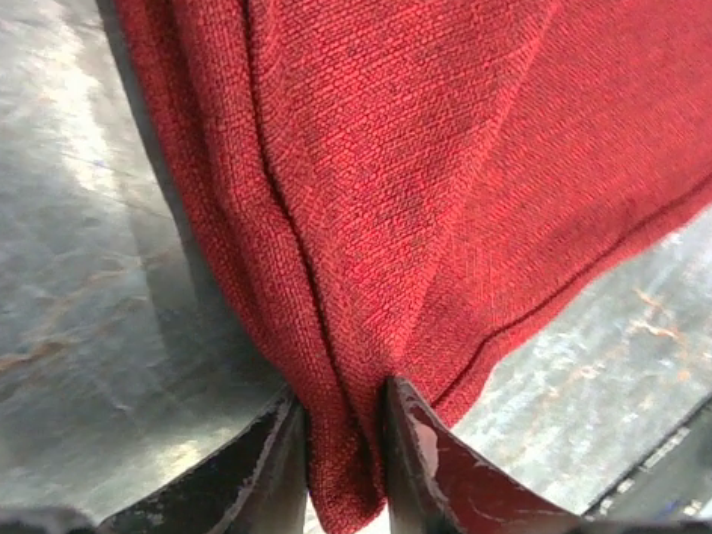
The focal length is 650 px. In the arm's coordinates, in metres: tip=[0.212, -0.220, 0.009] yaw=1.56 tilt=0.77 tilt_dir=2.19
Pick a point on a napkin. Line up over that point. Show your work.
Napkin: at (486, 115)
Spot straight below the gripper: (341, 392)
Error right in the picture ≈ 0.040 m
Error up in the picture ≈ 0.057 m
Picture right, in the arm's axes = (cos(yaw), sin(yaw)) = (cos(1.56), sin(1.56)) = (0.011, 1.000)
Picture up, in the arm's axes = (-sin(yaw), cos(yaw)) = (-1.000, 0.011)
Move = error right · picture right + error up · picture up = 0.040 · (0.011, 1.000) + 0.057 · (-1.000, 0.011) = (-0.057, 0.041) m
Goal = tip + move = (0.212, -0.220) + (-0.057, 0.041) = (0.155, -0.179) m
Length of the move = √((-0.057)² + 0.041²) = 0.070 m
Lined up already (within 0.02 m)? 0.070 ≥ 0.02, so no
